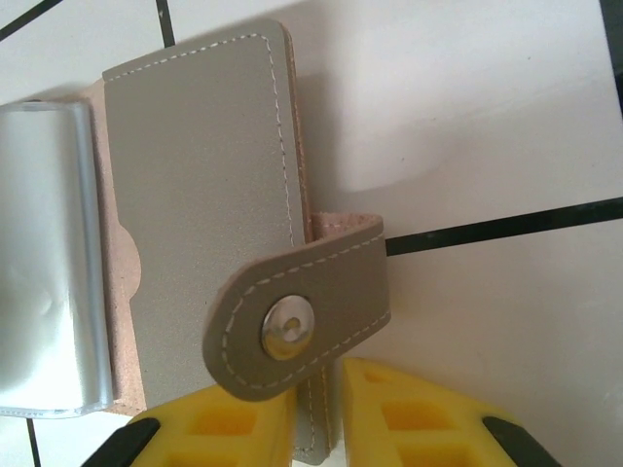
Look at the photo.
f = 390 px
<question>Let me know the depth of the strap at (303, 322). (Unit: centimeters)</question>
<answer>Roughly 5.9 centimeters.</answer>
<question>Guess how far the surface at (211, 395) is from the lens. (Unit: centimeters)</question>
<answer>Roughly 7.2 centimeters.</answer>
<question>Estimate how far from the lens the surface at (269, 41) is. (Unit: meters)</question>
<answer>Roughly 0.077 meters.</answer>
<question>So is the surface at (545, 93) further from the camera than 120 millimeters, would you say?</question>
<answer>No.</answer>
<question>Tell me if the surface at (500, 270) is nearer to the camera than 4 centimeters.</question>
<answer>No.</answer>
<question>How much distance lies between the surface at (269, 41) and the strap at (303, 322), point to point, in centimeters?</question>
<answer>Roughly 5.6 centimeters.</answer>
